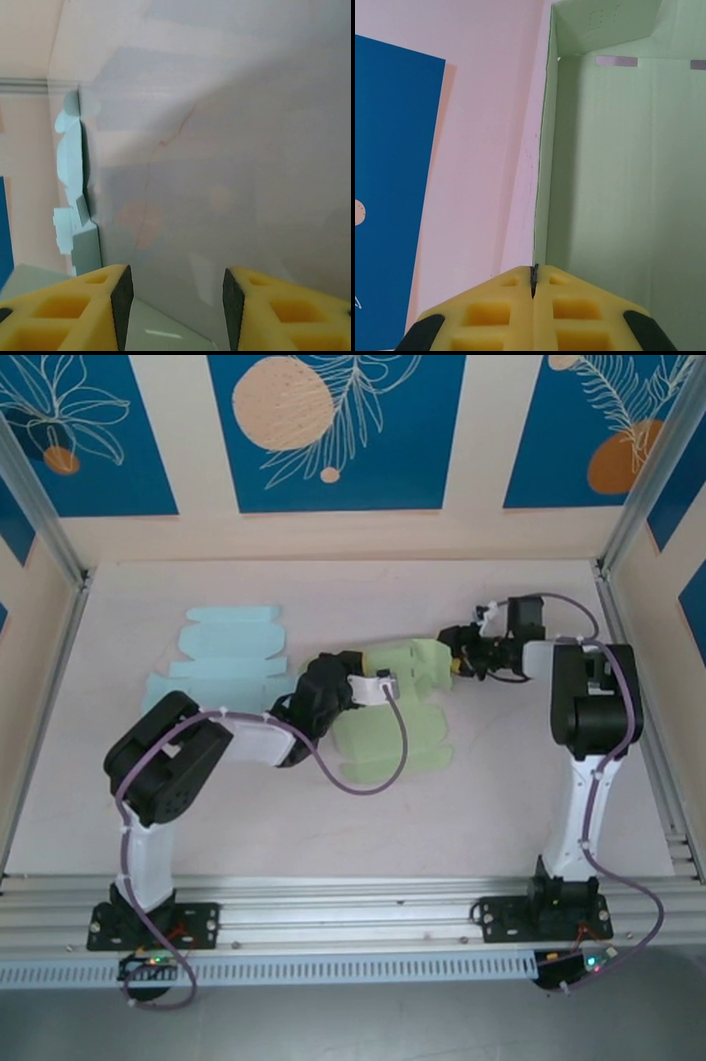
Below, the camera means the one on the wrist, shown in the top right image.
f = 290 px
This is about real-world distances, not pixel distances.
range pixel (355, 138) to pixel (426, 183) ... 4.2 inches.
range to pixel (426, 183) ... 16.1 inches.
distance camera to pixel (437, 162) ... 16.2 inches.
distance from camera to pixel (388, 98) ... 15.1 inches.
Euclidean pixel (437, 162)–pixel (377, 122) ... 3.7 inches.
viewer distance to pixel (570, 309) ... 2.9 inches.
